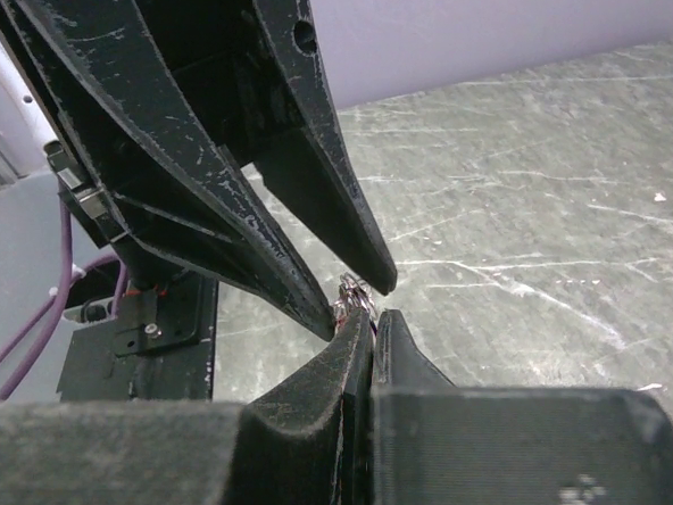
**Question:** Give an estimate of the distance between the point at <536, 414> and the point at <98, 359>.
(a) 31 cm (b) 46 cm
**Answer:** (b)

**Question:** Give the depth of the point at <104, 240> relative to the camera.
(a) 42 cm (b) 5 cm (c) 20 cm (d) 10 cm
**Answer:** (a)

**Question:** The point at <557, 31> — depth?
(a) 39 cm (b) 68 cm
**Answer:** (b)

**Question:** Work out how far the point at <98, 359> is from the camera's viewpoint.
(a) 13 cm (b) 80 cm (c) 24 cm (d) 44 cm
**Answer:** (d)

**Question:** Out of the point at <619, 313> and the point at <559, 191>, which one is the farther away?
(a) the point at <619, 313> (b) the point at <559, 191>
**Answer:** (b)

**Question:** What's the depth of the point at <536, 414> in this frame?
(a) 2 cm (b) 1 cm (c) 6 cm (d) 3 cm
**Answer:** (d)

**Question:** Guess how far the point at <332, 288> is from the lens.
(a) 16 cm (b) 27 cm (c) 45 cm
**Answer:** (c)

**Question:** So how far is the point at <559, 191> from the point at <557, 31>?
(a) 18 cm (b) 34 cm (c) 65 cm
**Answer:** (b)

